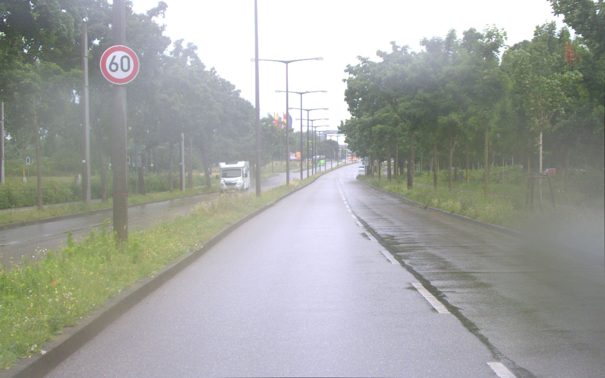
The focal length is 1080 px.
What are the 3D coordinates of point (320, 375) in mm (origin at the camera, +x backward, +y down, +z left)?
(-7995, 1399, -148)

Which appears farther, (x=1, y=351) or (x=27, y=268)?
(x=27, y=268)

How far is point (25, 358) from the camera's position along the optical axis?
755 centimetres

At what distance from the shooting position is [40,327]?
28.8ft

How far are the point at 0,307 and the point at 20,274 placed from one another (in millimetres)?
1814

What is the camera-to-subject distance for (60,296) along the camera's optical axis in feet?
35.9

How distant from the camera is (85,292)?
1097 centimetres

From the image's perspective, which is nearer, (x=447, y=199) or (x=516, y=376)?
(x=516, y=376)

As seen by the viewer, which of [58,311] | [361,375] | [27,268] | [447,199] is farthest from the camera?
[447,199]

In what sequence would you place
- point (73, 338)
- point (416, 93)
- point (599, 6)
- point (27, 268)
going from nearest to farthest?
1. point (73, 338)
2. point (27, 268)
3. point (599, 6)
4. point (416, 93)

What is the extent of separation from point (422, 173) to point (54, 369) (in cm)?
6268

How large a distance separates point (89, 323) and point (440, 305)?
4257 mm

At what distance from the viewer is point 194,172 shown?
1671 centimetres

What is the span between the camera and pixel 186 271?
15.6m

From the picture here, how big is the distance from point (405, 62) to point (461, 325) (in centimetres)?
5646

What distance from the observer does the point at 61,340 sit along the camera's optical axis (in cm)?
838

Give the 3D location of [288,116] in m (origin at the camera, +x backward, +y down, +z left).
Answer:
(-16.70, -1.06, 0.18)

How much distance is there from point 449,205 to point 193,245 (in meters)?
25.6

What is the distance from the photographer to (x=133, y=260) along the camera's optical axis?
570 inches

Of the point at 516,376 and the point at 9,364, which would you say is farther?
the point at 516,376

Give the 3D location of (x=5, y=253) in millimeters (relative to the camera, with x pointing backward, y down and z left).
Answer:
(-13432, 840, 3668)

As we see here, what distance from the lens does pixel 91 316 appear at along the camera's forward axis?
9749mm

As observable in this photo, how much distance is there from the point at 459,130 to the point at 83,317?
42.1 m
